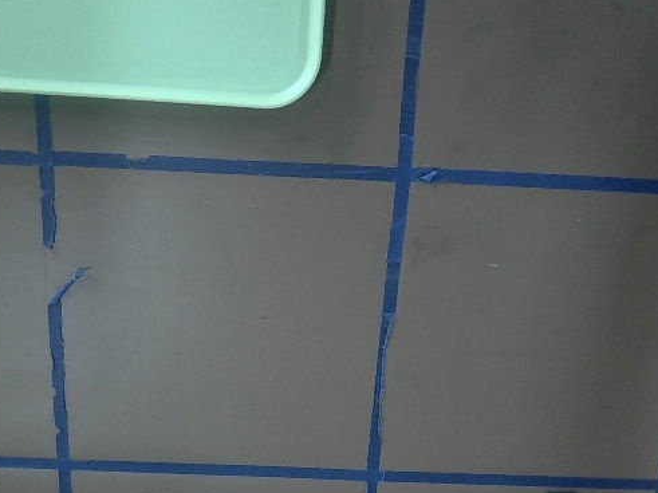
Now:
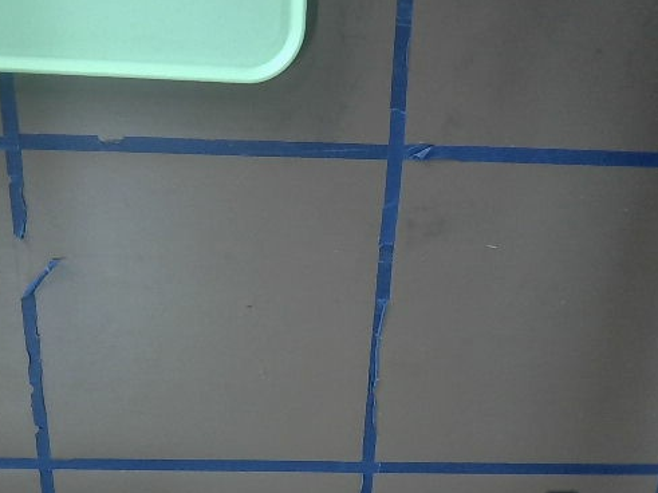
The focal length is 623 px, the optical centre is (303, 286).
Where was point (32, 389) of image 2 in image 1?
[55, 392]
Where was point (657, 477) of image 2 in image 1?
[653, 492]
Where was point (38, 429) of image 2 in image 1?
[58, 430]
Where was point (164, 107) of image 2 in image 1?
[188, 129]
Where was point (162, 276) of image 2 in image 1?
[181, 287]
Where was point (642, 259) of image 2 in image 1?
[638, 280]
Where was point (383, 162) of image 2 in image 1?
[392, 184]
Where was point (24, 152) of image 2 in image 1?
[57, 168]
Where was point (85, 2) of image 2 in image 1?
[118, 31]
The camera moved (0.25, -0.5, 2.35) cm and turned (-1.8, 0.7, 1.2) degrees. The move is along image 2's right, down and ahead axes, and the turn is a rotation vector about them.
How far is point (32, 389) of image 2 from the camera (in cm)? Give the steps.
Match in image 1: (55, 392)
Lens distortion: small
Corrected for the turn = (55, 392) rotated by (1.8, -0.7, -1.2) degrees = (49, 378)
Shift in x = 49 - 32 = 17 px
Pixels from centre = 49 - 303 = -254 px
Depth = (focal length · move right - pixels from centre · move ahead) / shift = (623 · 0.25 - (-254) · 2.35) / 17 = (155.75 - (-596.9)) / 17 = 752.65 / 17 = 44.3 cm
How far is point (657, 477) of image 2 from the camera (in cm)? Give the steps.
Match in image 1: (653, 492)
Lens distortion: small
Corrected for the turn = (653, 492) rotated by (1.8, -0.7, -1.2) degrees = (644, 462)
Shift in y = 462 - 477 = -15 px
Pixels from centre = 462 - 286 = 176 px
Depth = (focal length · move down - pixels from centre · move ahead) / shift = (623 · (-0.5) - 176 · 2.35) / (-15) = (-311.5 - 413.6) / (-15) = -725.1 / (-15) = 48.3 cm
